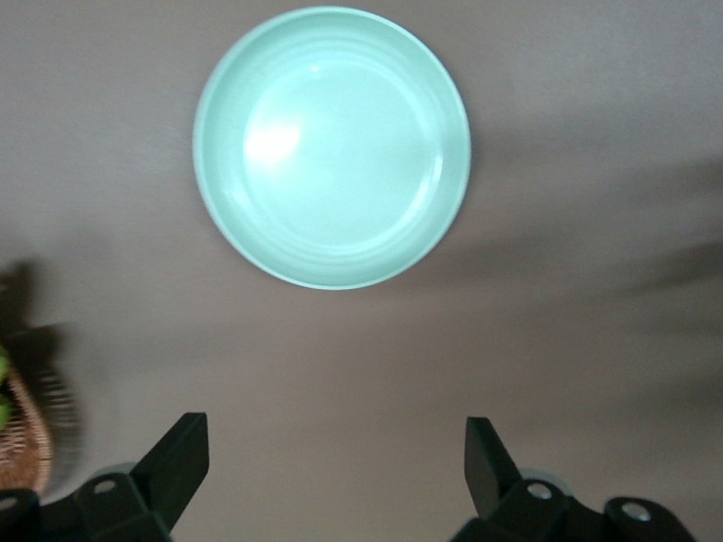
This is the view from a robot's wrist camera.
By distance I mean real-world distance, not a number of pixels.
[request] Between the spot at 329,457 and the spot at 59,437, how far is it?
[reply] about 25.3 centimetres
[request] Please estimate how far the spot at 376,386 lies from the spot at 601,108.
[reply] about 29.5 centimetres
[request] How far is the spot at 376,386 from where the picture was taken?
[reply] about 40.0 centimetres
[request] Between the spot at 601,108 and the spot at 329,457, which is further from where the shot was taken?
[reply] the spot at 329,457
